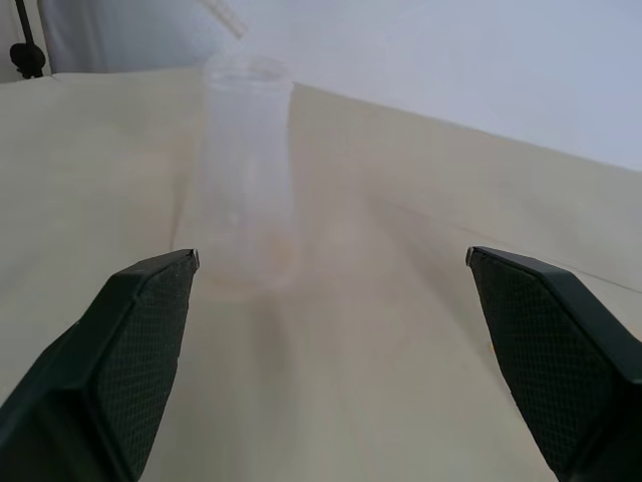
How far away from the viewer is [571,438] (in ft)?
0.209

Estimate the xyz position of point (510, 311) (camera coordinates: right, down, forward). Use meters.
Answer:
(0.041, 0.015, 0.082)

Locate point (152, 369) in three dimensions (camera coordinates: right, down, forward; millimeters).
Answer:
(-30, 24, 72)

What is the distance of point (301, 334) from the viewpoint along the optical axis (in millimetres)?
231

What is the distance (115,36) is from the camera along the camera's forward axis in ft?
2.871

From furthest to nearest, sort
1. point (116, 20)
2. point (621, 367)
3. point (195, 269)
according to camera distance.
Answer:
point (116, 20) → point (195, 269) → point (621, 367)

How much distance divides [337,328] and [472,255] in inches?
5.86

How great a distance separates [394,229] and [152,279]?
288 millimetres

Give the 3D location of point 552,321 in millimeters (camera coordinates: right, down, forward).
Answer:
(41, 14, 68)

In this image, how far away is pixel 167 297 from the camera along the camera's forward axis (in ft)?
0.261

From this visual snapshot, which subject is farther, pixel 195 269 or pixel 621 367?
pixel 195 269

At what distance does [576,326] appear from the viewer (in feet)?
0.207

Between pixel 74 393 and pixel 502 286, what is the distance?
81 mm

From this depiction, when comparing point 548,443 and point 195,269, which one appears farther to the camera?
point 195,269

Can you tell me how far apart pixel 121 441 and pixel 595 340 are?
0.075 metres

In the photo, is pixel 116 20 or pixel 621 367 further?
pixel 116 20

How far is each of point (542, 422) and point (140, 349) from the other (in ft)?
0.237

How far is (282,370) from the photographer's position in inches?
8.16

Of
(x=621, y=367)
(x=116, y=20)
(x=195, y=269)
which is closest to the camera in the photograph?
(x=621, y=367)

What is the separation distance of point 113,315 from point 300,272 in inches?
8.39

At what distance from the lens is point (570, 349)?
0.064 metres

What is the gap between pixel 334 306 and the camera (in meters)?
0.254

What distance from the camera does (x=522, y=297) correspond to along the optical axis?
78mm
